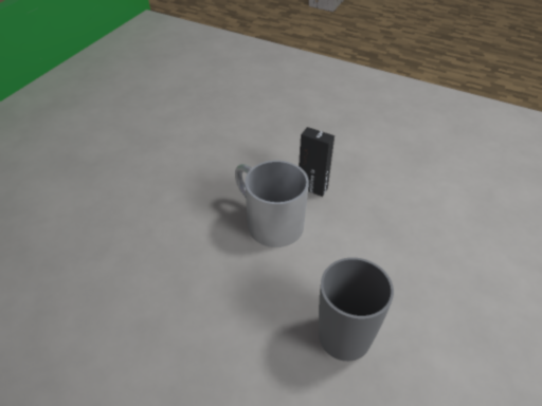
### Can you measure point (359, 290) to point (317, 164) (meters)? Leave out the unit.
0.188

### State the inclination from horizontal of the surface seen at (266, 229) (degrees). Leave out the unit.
89

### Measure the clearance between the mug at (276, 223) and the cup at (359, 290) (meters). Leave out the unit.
0.101

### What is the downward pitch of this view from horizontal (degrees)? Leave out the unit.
46

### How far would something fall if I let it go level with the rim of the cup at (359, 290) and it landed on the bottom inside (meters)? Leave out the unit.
0.091

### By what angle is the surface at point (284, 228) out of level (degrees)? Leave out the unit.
89

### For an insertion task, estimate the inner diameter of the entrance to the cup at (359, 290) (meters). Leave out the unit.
0.062

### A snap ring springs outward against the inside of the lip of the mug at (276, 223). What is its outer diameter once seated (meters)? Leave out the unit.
0.068

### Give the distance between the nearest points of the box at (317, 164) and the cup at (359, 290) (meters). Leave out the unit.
0.173

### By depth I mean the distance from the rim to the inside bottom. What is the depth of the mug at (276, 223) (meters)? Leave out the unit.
0.075

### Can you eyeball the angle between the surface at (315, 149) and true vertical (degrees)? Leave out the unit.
0

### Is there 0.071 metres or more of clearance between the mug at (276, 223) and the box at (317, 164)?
no

